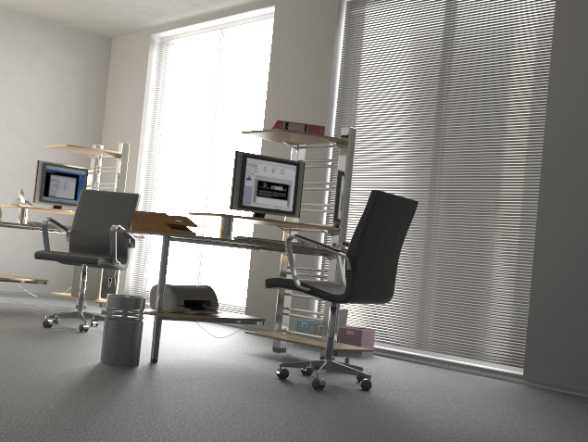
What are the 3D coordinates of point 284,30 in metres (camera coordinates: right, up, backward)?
(-0.08, 1.70, -7.33)

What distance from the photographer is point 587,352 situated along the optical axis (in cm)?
500

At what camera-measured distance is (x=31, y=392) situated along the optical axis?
3384 millimetres

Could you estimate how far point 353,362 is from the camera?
5533 mm

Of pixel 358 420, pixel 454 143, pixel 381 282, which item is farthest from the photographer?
pixel 454 143

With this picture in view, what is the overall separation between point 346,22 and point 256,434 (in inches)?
182

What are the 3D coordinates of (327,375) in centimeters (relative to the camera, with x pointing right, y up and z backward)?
(19, -90, -476)

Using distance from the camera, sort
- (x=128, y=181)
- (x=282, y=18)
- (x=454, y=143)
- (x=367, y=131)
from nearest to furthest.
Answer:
(x=454, y=143) → (x=367, y=131) → (x=282, y=18) → (x=128, y=181)

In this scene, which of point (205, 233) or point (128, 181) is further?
point (128, 181)

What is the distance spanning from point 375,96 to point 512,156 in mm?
1392

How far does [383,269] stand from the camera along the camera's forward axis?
4454 mm

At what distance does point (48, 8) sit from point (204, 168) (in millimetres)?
2389

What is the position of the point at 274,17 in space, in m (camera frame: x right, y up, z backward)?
(-0.18, 1.84, -7.45)

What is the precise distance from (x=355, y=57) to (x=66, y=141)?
12.7ft

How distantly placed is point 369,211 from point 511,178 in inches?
71.1

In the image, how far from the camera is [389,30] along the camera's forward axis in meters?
6.52

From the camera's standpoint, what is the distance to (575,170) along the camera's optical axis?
5.18 meters

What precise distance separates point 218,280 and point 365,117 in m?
2.33

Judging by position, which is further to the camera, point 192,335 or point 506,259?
point 192,335

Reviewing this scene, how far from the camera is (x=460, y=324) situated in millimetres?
5755

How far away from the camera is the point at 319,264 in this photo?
22.4 ft

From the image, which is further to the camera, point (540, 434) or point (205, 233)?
point (205, 233)

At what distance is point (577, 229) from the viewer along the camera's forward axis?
202 inches
